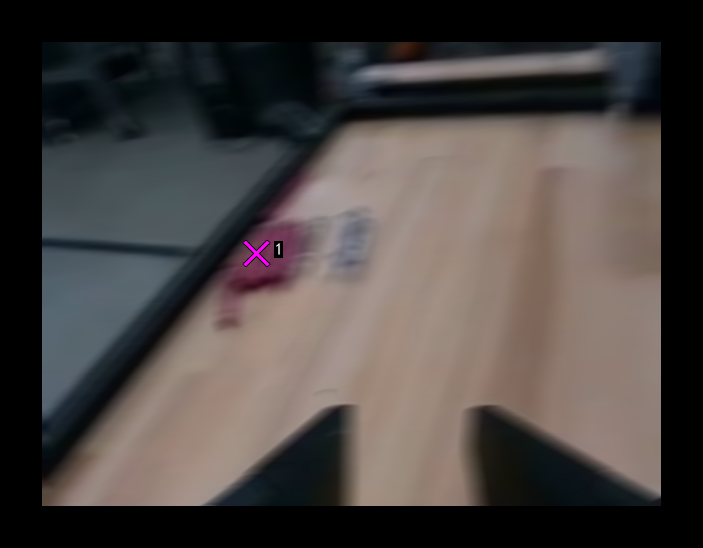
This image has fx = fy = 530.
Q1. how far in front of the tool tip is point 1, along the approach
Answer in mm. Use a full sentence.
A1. Counting only the direction the gripper points, point 1 is ahead of the jaw tips by 353 mm.

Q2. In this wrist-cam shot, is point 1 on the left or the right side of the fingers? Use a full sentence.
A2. To line up with point 1, the gripper must shift left.

